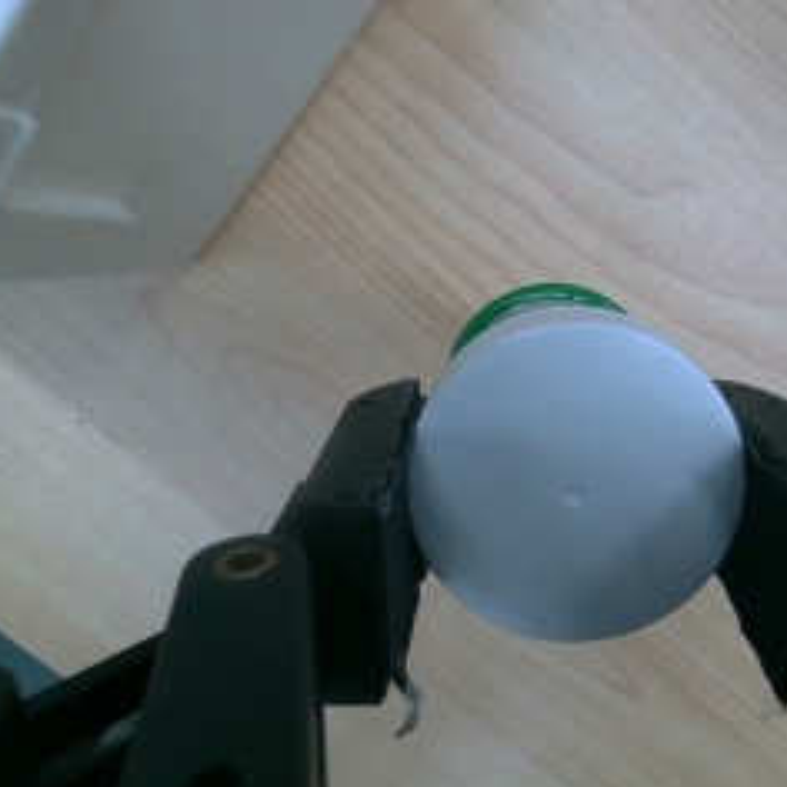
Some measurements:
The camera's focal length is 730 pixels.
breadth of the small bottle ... 4.0 cm
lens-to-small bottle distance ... 8.5 cm
